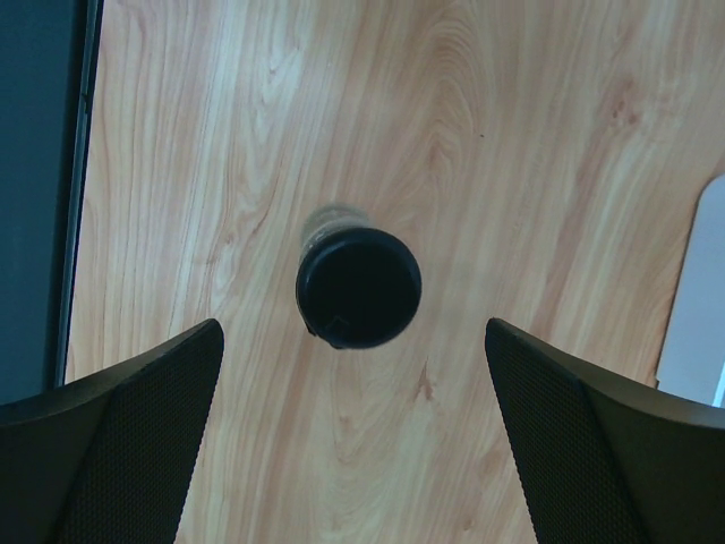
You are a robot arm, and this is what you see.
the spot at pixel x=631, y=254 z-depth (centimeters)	26
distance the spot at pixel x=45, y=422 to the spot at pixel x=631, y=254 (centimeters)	29
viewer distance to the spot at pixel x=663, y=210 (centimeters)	26
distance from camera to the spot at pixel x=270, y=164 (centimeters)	23
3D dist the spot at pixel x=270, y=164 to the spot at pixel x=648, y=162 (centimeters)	22
